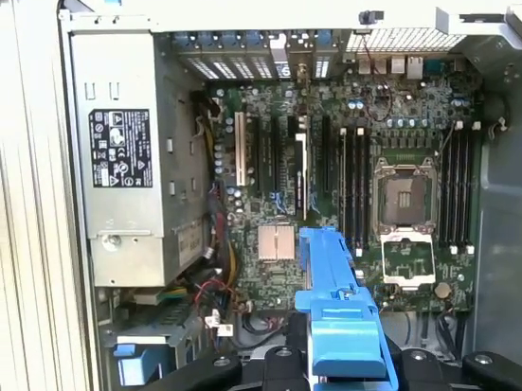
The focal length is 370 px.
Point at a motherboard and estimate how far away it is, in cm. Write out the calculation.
Position in the image: (369, 154)
Endpoints: (224, 184), (477, 184)
Size in the image = 477 − 224 = 253 px
Physical size ≈ 30.7 cm
Distance = focal length × physical size / size in the image = 370 × 30.7 / 253 = 44.9 cm
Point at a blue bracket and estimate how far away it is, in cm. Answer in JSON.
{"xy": [351, 348], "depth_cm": 9.9}
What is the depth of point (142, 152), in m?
0.304
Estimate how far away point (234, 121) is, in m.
0.439
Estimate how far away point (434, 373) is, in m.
0.093
